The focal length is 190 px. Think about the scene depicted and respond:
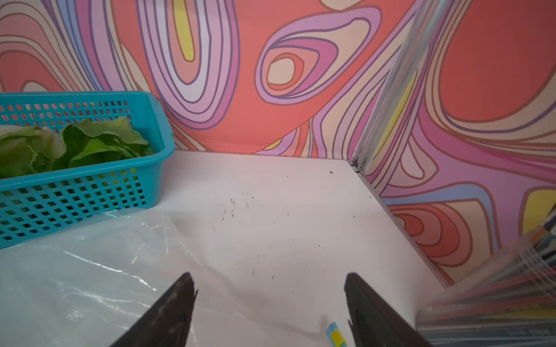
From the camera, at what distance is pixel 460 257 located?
313 mm

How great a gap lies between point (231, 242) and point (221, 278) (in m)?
0.051

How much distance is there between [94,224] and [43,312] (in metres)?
0.099

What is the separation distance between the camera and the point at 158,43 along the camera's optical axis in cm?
38.1

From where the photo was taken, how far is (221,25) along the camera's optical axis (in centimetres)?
37.7

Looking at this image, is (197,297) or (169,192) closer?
(197,297)

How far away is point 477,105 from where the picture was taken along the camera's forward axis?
0.982 feet

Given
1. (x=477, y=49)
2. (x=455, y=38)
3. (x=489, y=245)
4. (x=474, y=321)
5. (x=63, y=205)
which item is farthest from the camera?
(x=455, y=38)

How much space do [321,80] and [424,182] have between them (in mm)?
290

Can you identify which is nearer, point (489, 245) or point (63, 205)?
point (63, 205)

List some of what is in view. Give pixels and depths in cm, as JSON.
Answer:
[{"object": "pencil cup", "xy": [496, 289], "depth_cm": 16.4}]

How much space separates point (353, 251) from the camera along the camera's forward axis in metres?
0.309

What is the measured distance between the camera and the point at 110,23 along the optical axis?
356mm

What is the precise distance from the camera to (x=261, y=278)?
25.7 centimetres

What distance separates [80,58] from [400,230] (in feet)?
2.237

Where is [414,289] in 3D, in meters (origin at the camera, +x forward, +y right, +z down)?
(0.274, 0.206, 0.153)

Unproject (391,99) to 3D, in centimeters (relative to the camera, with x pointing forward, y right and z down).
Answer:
(45.9, 29.2, -16.3)

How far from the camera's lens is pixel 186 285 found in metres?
0.083
